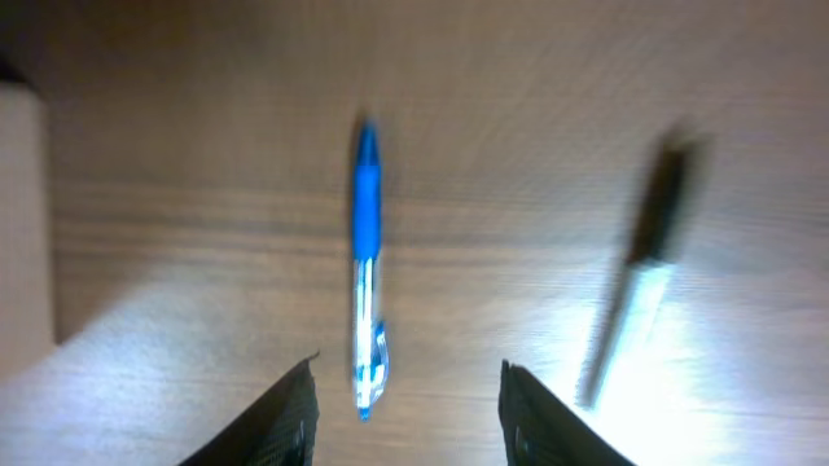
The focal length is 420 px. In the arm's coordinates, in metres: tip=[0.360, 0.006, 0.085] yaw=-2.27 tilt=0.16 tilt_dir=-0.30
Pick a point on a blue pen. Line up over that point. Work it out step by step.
Blue pen: pixel (367, 221)
Going straight down, the gripper lands at: (425, 251)
Offset right in the image: about -0.024 m
Offset up in the image: about 0.015 m
Image right, in the arm's axes = (cos(yaw), sin(yaw)) = (cos(-2.27), sin(-2.27)) = (-0.644, -0.765)
Image up, in the arm's axes = (-sin(yaw), cos(yaw)) = (0.765, -0.644)
Move = offset right * image right + offset up * image up = -0.024 * (-0.644, -0.765) + 0.015 * (0.765, -0.644) = (0.027, 0.009) m
New position = tip + move = (0.360, 0.006) + (0.027, 0.009) = (0.387, 0.015) m
Length of the move = sqrt(0.027^2 + 0.009^2) = 0.028 m
Already lined up (within 0.02 m)? 0.028 >= 0.02, so no
